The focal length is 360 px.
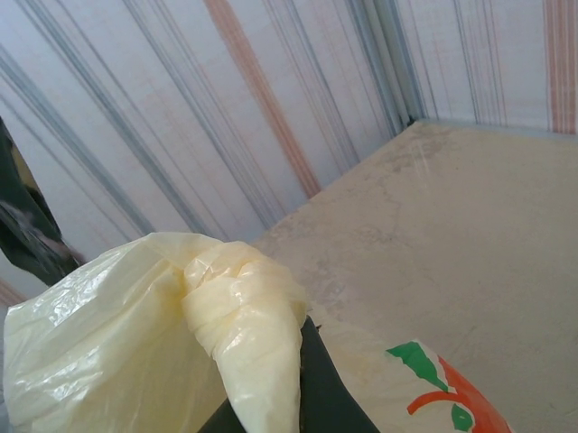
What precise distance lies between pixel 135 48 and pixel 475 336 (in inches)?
22.38

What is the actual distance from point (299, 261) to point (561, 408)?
0.326 m

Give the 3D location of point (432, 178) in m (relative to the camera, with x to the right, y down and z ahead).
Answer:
(0.215, -0.053, 0.524)

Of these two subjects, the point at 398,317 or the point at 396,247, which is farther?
the point at 396,247

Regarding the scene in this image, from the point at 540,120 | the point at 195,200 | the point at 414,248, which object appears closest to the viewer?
the point at 414,248

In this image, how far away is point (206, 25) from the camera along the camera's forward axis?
55.1 cm

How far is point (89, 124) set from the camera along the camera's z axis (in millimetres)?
529

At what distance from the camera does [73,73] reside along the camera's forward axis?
0.501 meters

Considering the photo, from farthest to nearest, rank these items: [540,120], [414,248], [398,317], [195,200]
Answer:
1. [195,200]
2. [540,120]
3. [414,248]
4. [398,317]

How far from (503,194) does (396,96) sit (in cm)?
35.6

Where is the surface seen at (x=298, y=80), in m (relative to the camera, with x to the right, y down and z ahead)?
(0.021, -0.241, 0.640)

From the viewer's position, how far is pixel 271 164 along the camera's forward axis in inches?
26.36

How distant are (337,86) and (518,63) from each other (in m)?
0.293

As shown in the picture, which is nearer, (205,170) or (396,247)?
(396,247)

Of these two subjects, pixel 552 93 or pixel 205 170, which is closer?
pixel 552 93

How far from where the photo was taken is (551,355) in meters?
0.276

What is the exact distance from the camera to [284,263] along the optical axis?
52.4cm

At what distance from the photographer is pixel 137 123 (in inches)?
21.85

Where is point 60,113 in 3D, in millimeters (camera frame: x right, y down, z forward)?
(-327, -146, 510)

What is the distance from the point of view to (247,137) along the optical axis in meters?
0.635

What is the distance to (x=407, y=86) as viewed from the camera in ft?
2.289

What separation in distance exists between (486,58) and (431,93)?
0.140 m

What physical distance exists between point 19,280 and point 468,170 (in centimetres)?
69.9
